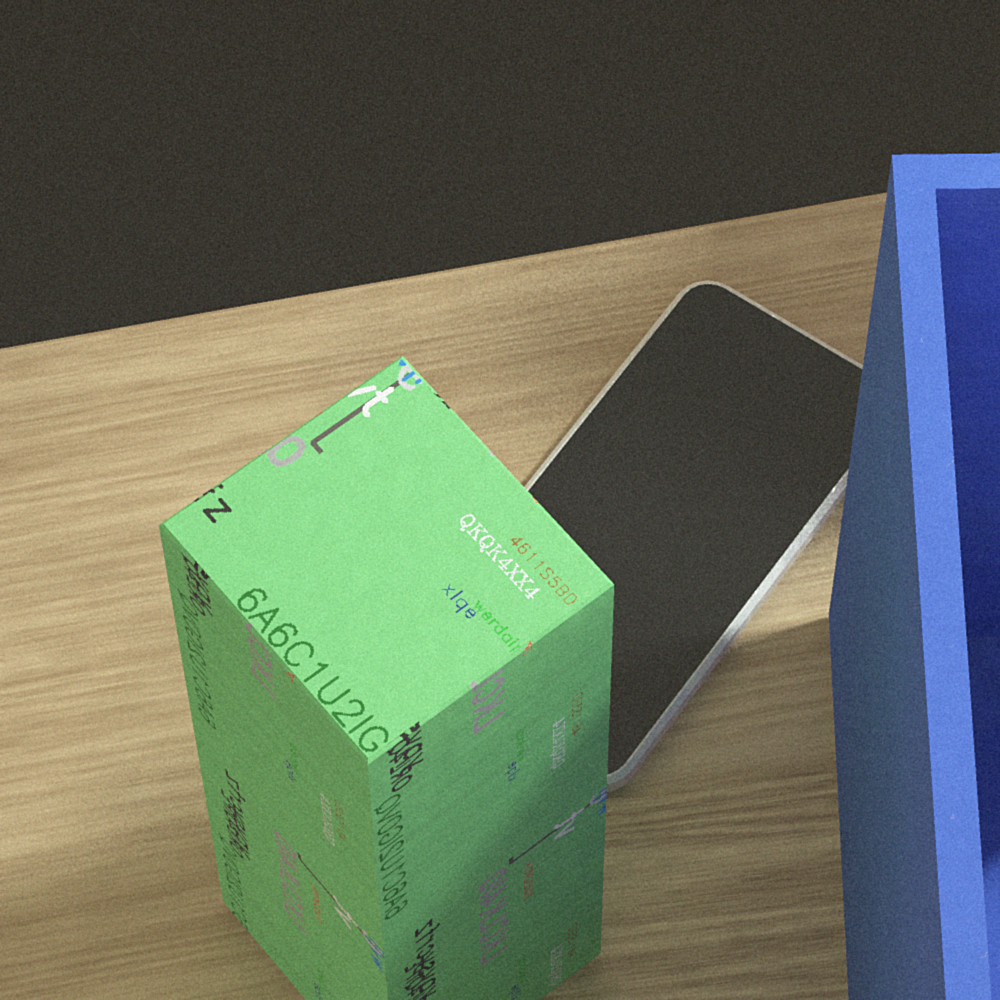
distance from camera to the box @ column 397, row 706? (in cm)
84.6 centimeters
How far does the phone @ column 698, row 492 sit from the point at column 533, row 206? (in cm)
114.7 centimeters
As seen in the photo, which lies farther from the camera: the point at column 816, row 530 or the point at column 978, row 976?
The point at column 816, row 530
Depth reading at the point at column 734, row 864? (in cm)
105.0 centimeters
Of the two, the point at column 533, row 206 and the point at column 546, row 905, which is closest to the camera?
The point at column 546, row 905
